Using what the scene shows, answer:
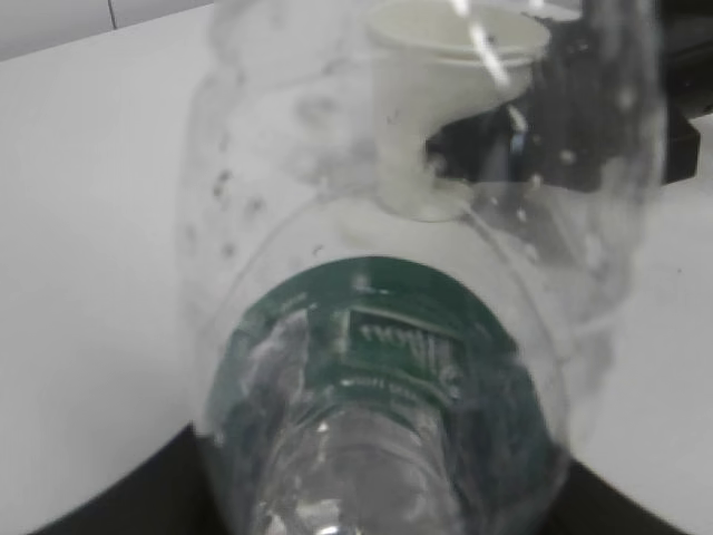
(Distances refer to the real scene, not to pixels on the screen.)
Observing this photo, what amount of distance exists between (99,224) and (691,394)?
239 mm

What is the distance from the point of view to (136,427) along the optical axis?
163 millimetres

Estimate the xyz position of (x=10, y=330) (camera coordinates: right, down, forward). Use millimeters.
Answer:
(-119, 28, 190)

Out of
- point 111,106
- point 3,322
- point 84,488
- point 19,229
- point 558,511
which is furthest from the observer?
point 111,106

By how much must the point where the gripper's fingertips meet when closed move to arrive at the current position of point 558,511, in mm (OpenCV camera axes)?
(24, 2, -49)

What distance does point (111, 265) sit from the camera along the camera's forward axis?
22.0cm

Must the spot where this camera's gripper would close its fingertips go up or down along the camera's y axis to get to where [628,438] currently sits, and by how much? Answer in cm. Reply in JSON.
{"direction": "down", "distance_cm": 2.7}

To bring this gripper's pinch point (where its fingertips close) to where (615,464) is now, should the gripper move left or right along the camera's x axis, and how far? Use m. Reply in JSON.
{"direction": "right", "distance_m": 0.075}

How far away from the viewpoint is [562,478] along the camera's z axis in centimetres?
8.0

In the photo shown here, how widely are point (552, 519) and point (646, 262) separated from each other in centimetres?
20.5

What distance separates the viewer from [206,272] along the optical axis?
220mm

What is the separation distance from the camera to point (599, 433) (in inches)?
6.82

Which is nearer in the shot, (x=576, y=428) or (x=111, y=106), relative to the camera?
(x=576, y=428)

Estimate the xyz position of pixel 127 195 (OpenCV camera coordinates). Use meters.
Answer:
(-0.108, -0.025, 0.260)

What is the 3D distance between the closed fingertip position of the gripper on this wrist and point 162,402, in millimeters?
82

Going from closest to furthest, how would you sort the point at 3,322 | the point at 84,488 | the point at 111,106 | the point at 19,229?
1. the point at 84,488
2. the point at 3,322
3. the point at 19,229
4. the point at 111,106

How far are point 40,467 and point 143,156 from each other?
0.585 feet

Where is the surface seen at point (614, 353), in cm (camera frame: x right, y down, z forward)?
(9.4, 3.8, 20.1)

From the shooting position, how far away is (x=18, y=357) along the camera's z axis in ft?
0.594

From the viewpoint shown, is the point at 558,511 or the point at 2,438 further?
the point at 2,438

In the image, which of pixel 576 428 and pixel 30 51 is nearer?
pixel 576 428

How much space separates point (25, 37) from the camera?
39.7cm

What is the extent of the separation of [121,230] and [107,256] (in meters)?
0.019

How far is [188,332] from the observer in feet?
0.642

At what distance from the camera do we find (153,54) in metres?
0.410

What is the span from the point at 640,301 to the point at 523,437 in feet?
0.524

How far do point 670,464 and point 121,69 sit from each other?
38.5 cm
